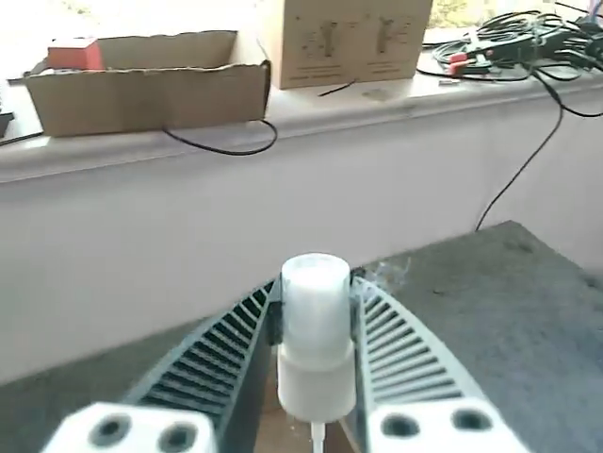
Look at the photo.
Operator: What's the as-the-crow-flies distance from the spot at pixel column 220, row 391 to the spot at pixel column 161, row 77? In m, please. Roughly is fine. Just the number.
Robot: 0.31
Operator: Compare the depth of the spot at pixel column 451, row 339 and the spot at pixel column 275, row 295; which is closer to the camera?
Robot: spot at pixel column 275, row 295
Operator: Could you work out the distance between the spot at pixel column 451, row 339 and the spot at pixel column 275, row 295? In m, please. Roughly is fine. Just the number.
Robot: 0.47
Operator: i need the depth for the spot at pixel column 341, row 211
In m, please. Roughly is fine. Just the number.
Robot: 0.57
